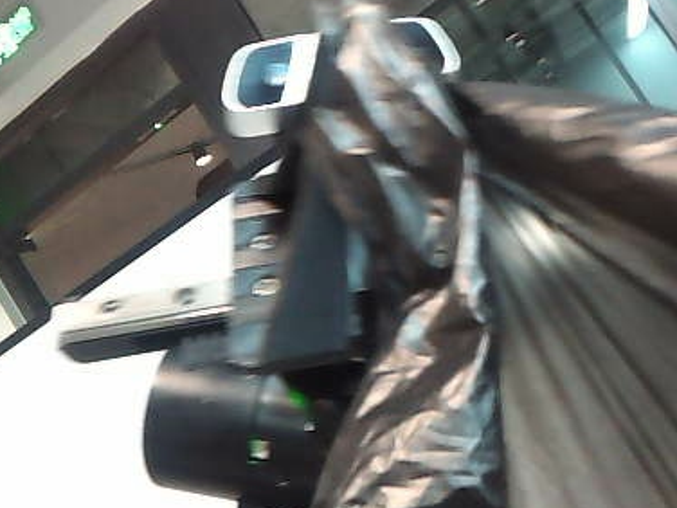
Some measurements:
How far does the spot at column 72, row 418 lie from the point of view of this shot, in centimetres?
108.7 centimetres
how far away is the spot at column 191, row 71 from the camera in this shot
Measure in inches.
114.2 inches
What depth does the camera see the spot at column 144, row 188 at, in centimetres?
336.3 centimetres
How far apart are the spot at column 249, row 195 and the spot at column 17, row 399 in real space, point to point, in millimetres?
1015 millimetres
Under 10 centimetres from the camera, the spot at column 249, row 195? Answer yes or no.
no
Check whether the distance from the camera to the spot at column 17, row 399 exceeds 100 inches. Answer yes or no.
no
